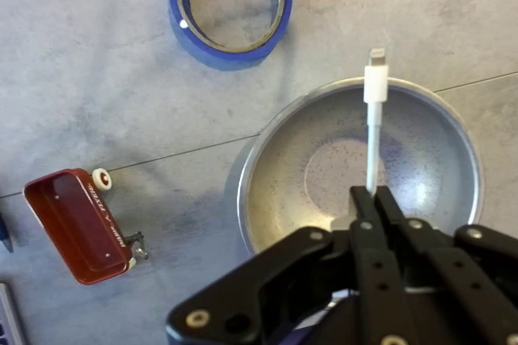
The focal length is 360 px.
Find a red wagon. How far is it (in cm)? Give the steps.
Location: (99, 253)
Opposite edges: (59, 171), (115, 275)
Apparent size = √((115 - 59)² + (275 - 171)²) = 118 px
Physical size ≈ 10.2 cm
Distance = focal length · physical size / apparent size = 360 · 10.2 / 118 = 31.1 cm
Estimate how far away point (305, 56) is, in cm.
32.3
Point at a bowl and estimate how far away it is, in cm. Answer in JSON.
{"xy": [304, 166], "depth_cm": 34.8}
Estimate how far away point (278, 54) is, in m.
0.320
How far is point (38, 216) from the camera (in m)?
0.297
